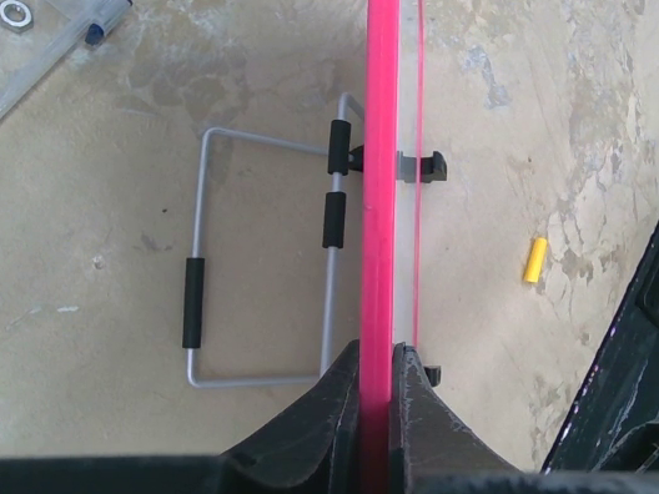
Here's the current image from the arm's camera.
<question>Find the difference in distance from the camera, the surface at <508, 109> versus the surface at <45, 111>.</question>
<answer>14.7 cm.</answer>
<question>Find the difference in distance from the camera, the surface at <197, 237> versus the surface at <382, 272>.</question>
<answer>22.9 cm.</answer>
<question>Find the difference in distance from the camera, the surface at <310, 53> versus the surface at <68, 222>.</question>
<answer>6.7 cm.</answer>
